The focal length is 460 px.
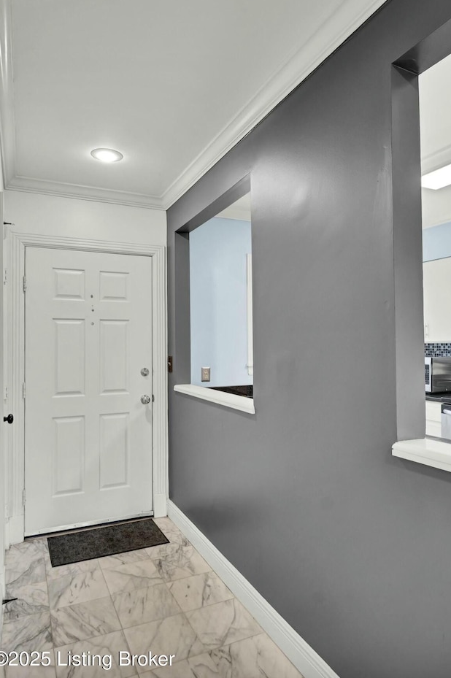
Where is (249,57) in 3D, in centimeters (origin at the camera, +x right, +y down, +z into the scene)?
(10, -110, 179)

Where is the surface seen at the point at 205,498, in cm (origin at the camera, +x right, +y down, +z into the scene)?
(-12, 95, 272)

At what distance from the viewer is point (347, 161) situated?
1555 mm

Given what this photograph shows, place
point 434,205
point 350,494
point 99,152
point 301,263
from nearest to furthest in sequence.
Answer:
1. point 350,494
2. point 301,263
3. point 99,152
4. point 434,205

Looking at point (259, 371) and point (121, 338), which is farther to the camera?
point (121, 338)

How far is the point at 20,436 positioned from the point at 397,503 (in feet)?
8.03

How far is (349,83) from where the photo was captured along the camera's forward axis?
1546 mm

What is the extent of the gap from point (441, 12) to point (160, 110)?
1337 millimetres

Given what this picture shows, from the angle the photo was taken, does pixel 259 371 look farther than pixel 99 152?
No

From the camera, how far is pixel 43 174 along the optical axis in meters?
2.91

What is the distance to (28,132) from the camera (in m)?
2.37

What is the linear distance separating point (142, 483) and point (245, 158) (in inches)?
91.5

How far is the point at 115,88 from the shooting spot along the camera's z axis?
6.56 feet

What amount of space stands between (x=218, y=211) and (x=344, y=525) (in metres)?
1.95

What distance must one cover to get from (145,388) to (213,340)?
0.70 meters

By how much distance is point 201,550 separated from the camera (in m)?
2.74

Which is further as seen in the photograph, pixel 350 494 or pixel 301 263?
pixel 301 263

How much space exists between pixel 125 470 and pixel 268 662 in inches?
68.9

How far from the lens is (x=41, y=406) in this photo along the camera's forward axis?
304cm

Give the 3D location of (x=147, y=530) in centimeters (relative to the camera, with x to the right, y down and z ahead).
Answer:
(-53, 130, 309)

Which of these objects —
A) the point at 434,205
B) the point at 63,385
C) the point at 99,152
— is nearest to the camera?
the point at 99,152

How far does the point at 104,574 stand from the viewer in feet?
8.26

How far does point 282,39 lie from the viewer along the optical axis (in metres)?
1.68
